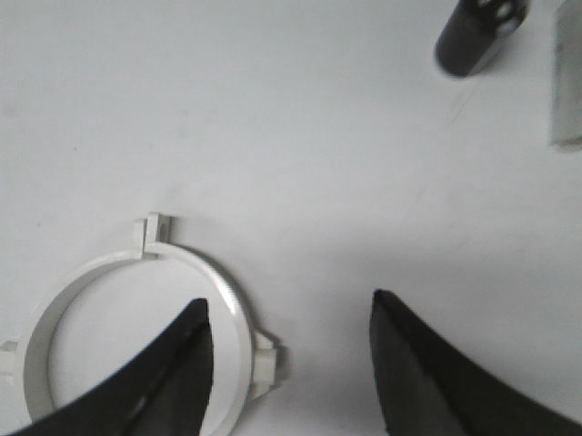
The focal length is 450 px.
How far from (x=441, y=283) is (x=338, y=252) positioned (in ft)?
0.185

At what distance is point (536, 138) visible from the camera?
0.798 ft

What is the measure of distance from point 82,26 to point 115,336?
176 mm

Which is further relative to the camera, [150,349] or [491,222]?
[491,222]

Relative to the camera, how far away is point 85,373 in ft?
0.778

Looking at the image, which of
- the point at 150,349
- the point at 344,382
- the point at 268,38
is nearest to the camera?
the point at 150,349

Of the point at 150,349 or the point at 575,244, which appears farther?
the point at 575,244

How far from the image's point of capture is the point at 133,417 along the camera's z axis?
6.5cm

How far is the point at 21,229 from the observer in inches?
9.82

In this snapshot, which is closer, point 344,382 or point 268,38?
point 344,382

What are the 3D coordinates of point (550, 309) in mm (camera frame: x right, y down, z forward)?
(136, 53, 234)

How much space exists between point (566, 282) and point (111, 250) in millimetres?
243

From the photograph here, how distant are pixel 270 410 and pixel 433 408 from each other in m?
0.180

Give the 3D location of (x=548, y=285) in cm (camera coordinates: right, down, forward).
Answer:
(13.6, 4.1, 23.6)

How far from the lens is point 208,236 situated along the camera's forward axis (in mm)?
244

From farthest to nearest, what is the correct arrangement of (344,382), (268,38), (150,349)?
1. (268,38)
2. (344,382)
3. (150,349)

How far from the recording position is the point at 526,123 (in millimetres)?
244

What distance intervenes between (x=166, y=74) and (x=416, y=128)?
0.471 feet

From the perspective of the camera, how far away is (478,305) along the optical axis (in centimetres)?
23.6

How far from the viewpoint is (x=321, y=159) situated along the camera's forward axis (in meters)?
0.247

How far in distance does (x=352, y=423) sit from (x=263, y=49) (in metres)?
0.207

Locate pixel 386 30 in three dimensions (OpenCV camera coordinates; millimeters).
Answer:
(55, -99, 252)

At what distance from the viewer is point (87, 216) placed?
24.9cm
